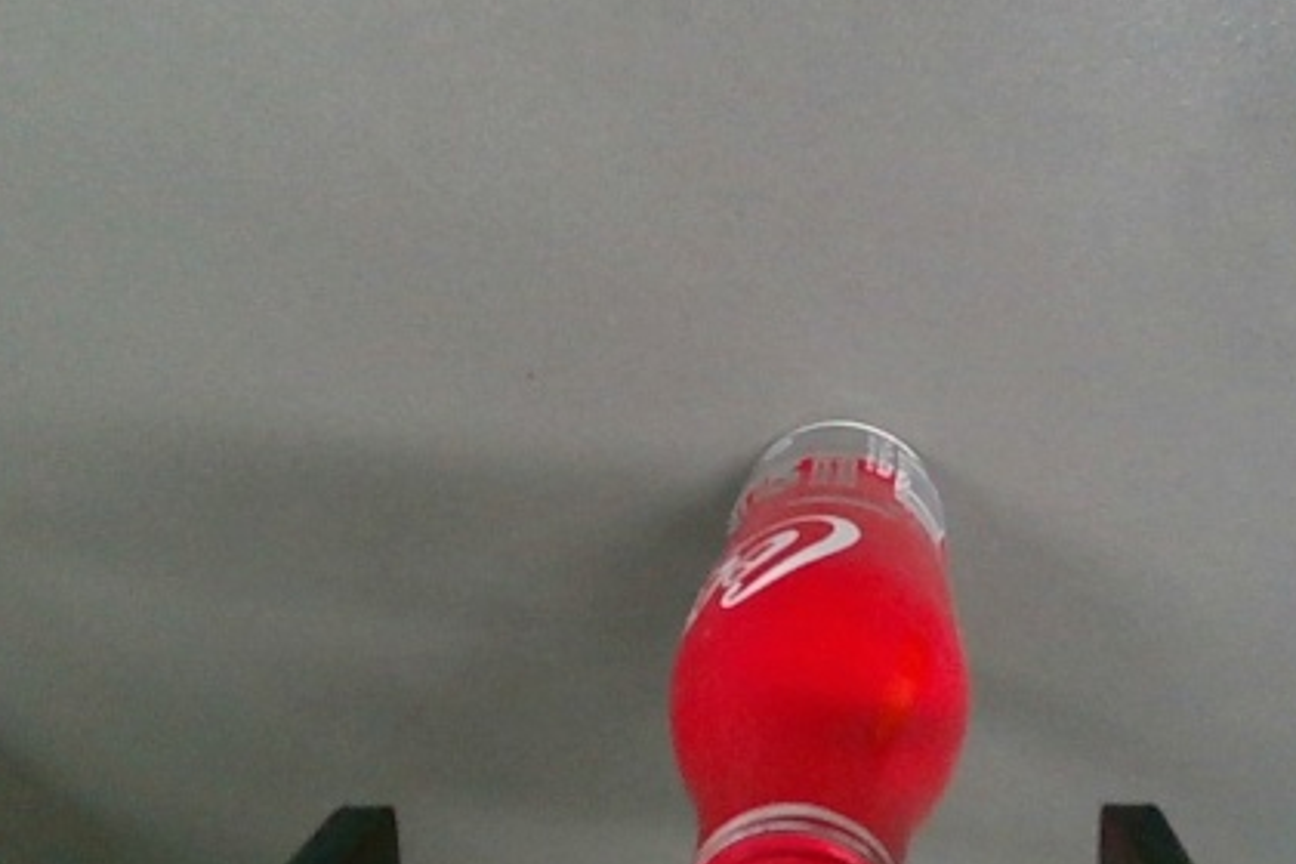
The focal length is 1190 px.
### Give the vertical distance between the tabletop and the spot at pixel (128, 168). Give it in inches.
0 inches

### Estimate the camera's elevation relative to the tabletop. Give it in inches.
12 inches

